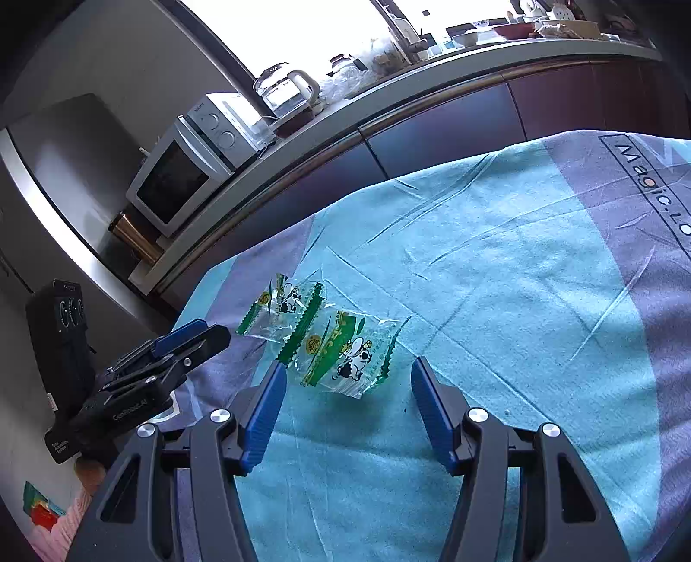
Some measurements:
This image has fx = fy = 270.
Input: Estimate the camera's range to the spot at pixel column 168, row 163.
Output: That's 56 centimeters.
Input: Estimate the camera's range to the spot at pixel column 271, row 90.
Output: That's 65 centimeters.
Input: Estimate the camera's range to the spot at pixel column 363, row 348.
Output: That's 13 centimeters.
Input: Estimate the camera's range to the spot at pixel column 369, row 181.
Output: That's 49 centimeters.
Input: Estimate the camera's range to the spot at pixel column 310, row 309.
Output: That's 18 centimeters.
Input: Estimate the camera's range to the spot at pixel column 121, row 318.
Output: That's 60 centimeters.
